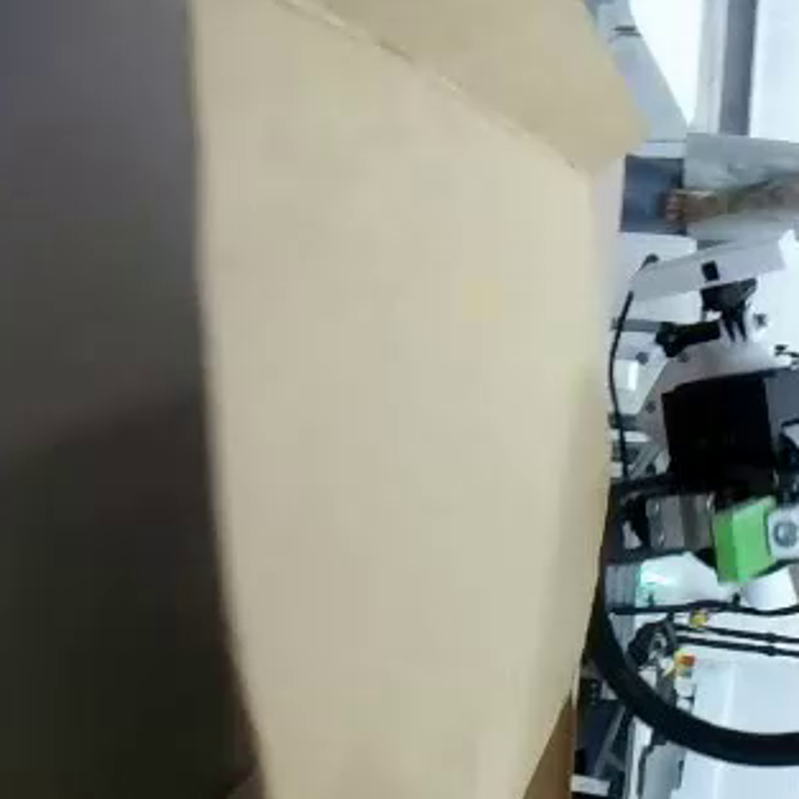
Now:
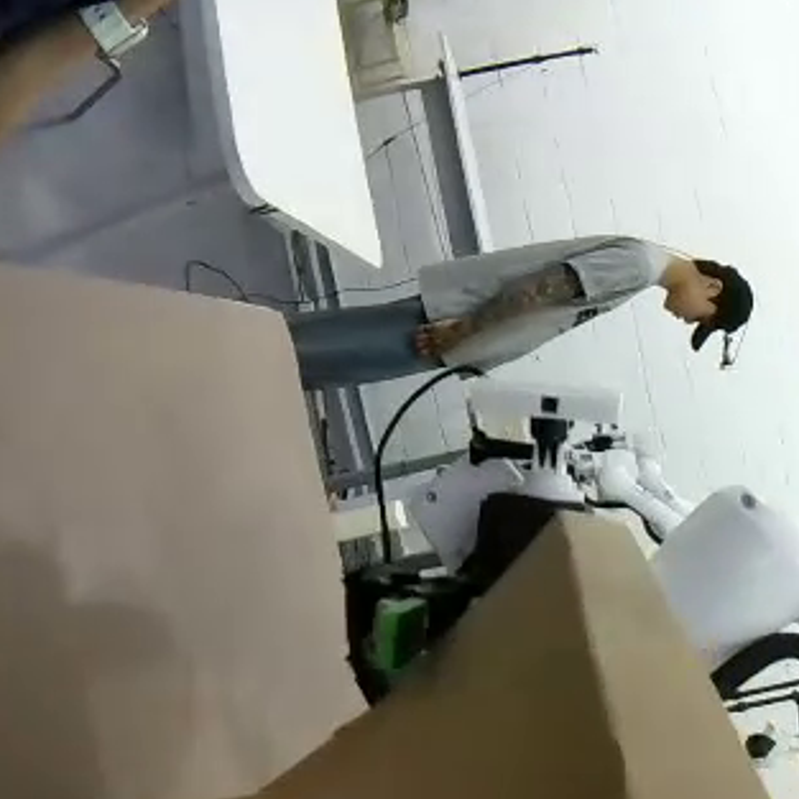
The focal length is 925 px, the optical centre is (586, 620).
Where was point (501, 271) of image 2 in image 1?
[770, 161]
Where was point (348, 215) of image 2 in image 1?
[679, 63]
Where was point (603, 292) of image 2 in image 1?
out of view
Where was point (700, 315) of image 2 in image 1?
out of view
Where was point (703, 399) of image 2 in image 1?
out of view
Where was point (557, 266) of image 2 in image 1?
out of view
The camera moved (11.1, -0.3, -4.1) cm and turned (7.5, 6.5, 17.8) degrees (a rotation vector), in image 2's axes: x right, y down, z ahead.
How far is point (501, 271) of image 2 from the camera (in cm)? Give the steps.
Match in image 1: (770, 161)
Lens distortion: too large to triangulate
Estimated depth ≈ 232.0 cm
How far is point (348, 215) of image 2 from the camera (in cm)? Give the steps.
Match in image 1: (679, 63)
Lens distortion: too large to triangulate
Estimated depth ≈ 104.6 cm
